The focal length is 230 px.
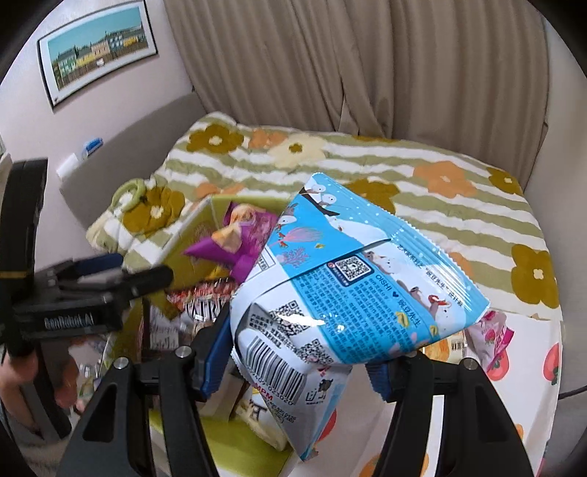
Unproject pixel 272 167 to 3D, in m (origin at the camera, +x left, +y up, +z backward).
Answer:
(0.097, 0.362, -0.949)

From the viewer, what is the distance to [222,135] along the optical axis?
1079 millimetres

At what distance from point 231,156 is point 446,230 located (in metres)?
0.975

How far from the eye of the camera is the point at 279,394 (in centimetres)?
8.5

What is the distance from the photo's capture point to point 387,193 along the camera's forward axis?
28.78 inches

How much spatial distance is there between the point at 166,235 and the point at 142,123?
0.772 m

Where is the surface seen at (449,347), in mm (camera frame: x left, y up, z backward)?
(-190, -119, -207)

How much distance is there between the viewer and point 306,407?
0.085 metres

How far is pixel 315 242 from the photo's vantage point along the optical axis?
4.02 inches

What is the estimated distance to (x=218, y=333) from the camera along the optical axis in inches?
3.57

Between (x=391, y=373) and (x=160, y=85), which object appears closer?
(x=391, y=373)

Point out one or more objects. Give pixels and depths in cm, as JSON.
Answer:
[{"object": "blue snack bag", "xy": [352, 279], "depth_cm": 8.6}]

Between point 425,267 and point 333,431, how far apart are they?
0.837 ft

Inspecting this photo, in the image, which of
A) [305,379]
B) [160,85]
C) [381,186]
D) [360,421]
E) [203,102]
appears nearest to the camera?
[305,379]

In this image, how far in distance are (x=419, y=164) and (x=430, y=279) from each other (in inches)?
37.58

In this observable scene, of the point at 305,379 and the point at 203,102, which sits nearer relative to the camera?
the point at 305,379

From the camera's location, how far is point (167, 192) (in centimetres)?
84.4

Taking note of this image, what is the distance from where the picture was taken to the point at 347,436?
20.1 centimetres
